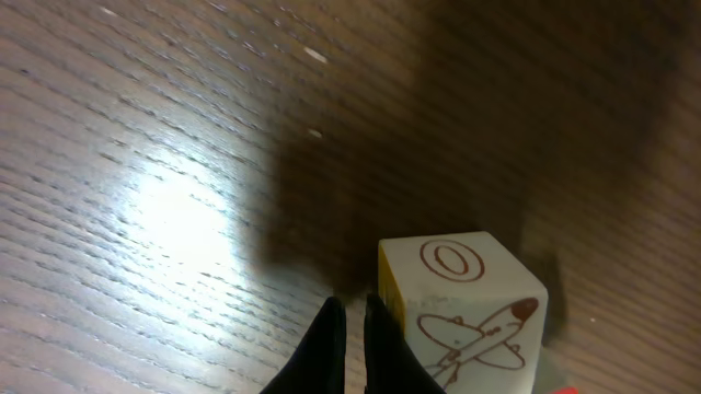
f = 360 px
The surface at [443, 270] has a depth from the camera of 8 centimeters.
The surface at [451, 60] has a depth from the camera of 8 centimeters.
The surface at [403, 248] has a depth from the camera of 9 centimeters.
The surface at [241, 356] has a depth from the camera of 11 centimeters.
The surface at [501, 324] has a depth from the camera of 8 centimeters.
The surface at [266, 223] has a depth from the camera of 9 centimeters.
